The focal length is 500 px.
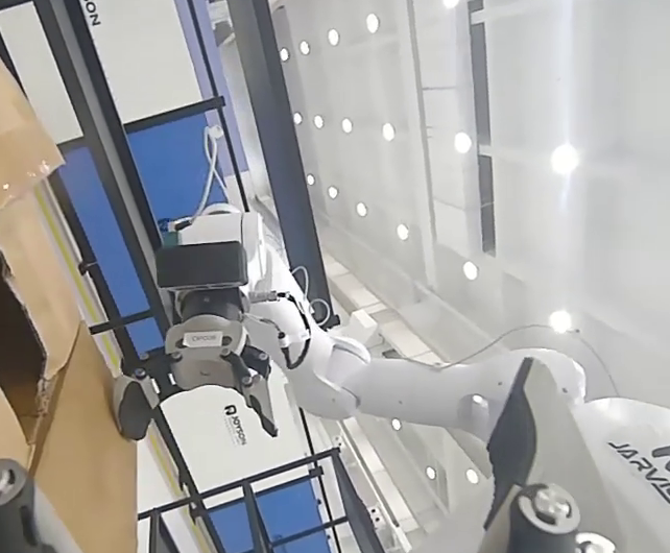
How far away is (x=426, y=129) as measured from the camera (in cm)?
660.8

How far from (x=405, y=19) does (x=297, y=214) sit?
6.114m

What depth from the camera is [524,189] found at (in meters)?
6.006

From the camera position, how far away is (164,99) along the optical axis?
9.439 feet

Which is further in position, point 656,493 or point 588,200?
point 588,200

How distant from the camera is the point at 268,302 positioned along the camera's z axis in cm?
51.6

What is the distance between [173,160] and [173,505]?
81.62 inches

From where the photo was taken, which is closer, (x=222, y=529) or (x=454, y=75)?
(x=222, y=529)

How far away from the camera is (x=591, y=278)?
5.685 metres

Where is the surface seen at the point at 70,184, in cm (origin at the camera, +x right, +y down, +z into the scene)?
(-155.3, -55.4, 285.3)

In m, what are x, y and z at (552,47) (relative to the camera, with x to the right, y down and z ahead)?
(2.130, -2.240, 5.392)

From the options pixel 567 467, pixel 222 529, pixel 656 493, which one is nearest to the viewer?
pixel 567 467

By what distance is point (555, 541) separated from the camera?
0.238 feet

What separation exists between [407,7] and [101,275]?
5.073m

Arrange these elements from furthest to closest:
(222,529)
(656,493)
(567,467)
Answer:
(222,529), (656,493), (567,467)

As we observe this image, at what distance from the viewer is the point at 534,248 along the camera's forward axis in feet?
19.962

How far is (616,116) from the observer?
5.138 m

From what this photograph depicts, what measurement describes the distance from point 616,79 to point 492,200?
1.722 metres

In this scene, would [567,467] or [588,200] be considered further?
[588,200]

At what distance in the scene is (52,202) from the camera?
116.37 inches

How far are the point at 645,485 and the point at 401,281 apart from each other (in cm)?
693.8

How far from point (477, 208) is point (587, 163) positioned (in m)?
1.287

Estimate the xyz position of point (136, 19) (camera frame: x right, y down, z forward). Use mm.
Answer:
(-1060, -1375, 2708)
